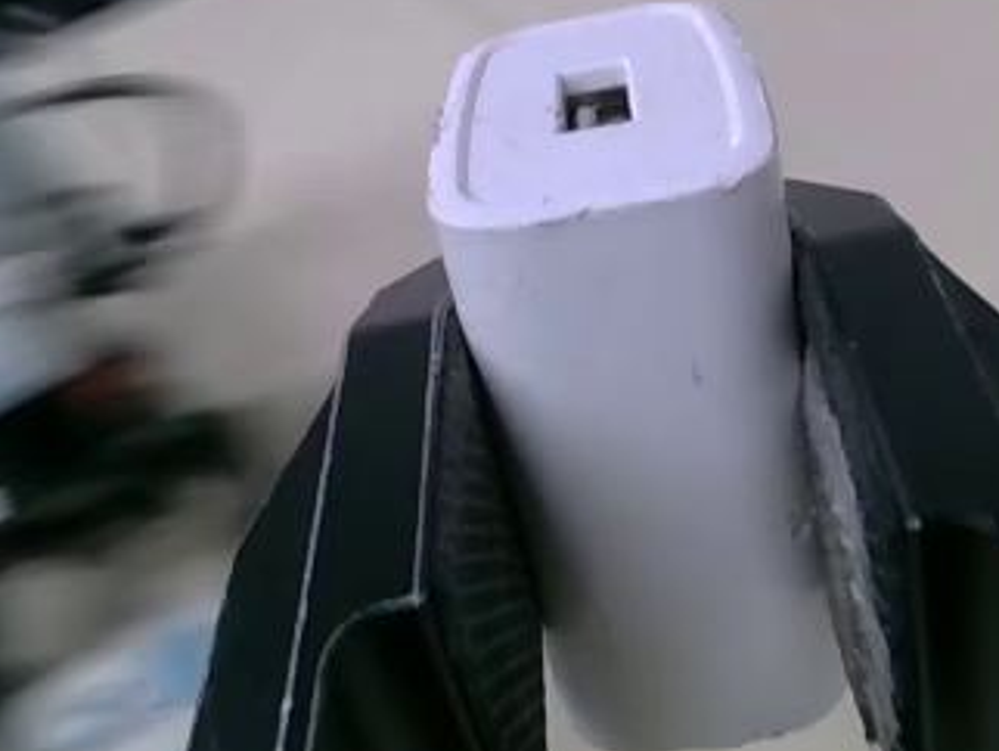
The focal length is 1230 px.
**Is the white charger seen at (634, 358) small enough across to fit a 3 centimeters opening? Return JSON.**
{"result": true}

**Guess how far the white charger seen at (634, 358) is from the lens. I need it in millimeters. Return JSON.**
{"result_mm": 75}

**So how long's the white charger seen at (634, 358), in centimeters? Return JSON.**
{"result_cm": 5.4}

